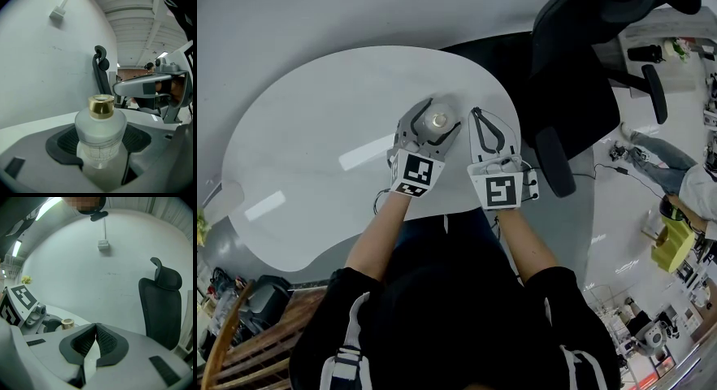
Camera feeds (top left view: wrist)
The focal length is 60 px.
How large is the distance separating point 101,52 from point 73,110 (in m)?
0.50

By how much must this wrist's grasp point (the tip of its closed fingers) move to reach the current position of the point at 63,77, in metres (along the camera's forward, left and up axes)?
(0.219, 0.229, 0.172)

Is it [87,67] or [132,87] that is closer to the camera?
[132,87]

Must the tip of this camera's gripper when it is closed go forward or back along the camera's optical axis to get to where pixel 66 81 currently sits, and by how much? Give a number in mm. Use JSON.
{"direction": "forward", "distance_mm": 240}

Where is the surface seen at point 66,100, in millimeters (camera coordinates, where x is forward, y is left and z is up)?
(367, 202, -25)

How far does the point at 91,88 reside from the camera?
1.952 feet

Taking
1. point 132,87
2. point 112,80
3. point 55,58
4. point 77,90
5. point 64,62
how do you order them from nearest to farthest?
point 132,87 → point 55,58 → point 64,62 → point 77,90 → point 112,80

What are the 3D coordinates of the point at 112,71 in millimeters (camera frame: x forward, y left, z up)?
(1073, -331, 508)

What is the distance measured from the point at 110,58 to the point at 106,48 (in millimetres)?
284

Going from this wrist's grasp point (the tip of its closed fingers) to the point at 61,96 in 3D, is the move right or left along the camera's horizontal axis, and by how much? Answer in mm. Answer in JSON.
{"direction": "left", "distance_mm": 237}

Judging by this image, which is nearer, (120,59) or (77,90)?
(77,90)

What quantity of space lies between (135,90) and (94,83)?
1.854ft

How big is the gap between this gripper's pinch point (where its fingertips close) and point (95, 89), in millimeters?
577

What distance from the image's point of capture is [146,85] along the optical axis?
0.07 m

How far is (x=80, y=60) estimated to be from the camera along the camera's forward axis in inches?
16.77

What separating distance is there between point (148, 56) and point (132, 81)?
5.14m

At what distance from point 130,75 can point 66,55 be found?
6393mm

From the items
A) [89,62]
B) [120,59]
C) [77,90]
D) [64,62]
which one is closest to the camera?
[64,62]

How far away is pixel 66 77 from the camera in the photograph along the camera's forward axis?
350mm

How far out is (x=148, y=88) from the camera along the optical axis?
7.5 centimetres

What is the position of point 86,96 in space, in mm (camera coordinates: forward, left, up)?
(536, 99, 5)

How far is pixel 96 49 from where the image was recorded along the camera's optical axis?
1.261ft

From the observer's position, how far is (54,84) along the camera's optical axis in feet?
0.94

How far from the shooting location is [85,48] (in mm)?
446

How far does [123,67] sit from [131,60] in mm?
1123

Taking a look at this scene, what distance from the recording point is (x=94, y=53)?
0.56 m

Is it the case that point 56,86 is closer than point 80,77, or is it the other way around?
point 56,86
